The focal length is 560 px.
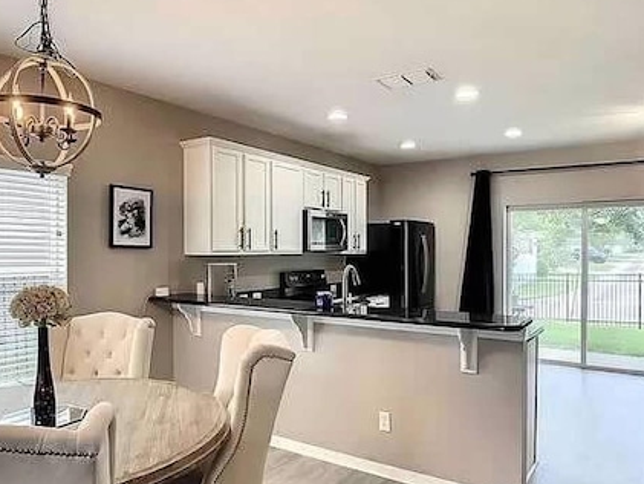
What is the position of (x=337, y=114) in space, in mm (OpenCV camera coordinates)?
(128, -1084, 4880)

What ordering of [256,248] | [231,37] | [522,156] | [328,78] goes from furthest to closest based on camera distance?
[522,156] → [256,248] → [328,78] → [231,37]

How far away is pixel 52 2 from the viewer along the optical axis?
8.83ft

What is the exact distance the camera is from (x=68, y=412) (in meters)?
2.07

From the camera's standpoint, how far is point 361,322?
346 cm

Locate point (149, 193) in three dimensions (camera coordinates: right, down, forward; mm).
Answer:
(-1305, -360, 4252)

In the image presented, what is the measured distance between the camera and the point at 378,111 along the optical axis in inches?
188

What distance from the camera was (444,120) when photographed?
5.13 metres

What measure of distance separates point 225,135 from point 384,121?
56.7 inches

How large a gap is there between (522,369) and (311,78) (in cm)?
230

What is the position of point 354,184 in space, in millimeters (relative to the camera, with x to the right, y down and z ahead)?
(354, -631, 6320)

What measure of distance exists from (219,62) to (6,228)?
165 centimetres

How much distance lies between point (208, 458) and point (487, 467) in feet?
5.89

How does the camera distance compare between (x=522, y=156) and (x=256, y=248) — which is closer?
(x=256, y=248)

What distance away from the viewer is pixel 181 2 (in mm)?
2702

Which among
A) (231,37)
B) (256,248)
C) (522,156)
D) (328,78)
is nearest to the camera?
(231,37)

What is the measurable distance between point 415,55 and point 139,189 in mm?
2167

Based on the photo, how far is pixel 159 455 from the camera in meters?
1.72

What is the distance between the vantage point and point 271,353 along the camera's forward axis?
6.89 feet

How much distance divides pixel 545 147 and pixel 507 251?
1293 millimetres

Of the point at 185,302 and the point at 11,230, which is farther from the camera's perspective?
the point at 185,302

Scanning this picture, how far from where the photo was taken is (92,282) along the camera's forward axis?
3865mm

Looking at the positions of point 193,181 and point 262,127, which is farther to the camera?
point 262,127
